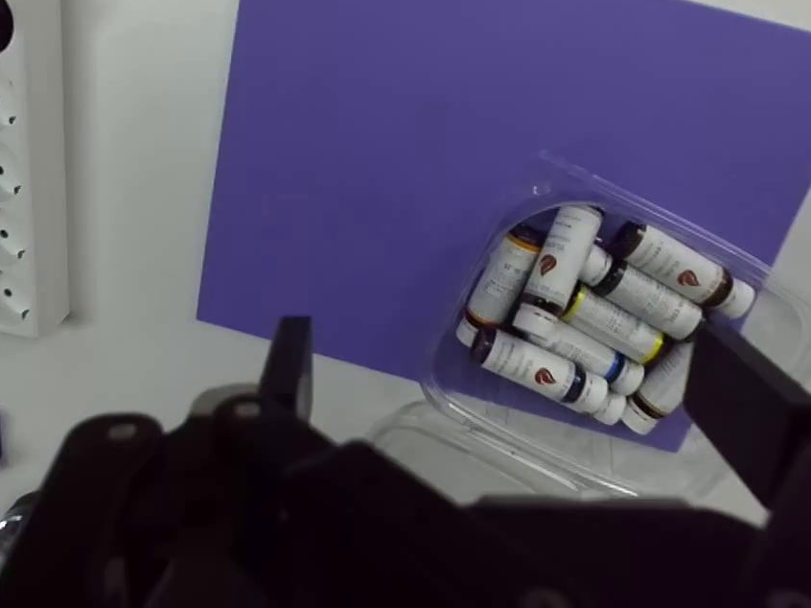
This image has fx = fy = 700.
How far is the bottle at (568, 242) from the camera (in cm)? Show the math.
Real size ≈ 5.4 cm
Endpoints: (544, 298), (585, 205)
Size in pixels = √((585 − 544)² + (298 − 205)²) = 102 px
Depth = focal length × real size ÷ size in pixels = 700 × 5.4 ÷ 102 = 37.1 cm
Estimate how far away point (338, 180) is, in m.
0.42
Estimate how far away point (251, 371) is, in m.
0.48
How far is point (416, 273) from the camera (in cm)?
43.2
